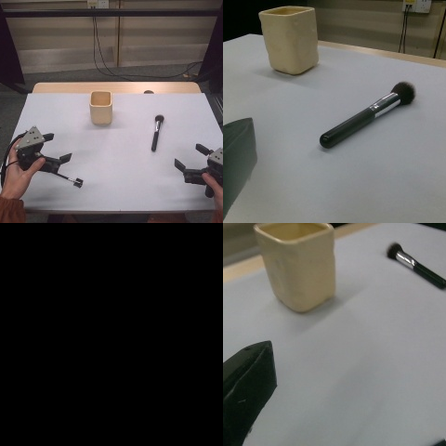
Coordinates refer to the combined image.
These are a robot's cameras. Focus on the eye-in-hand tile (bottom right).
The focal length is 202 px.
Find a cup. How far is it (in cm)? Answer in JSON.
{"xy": [296, 264], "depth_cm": 24.4}
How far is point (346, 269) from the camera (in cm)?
40.0
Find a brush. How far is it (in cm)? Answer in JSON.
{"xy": [417, 265], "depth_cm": 39.0}
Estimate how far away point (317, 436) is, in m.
0.19
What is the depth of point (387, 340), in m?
0.27
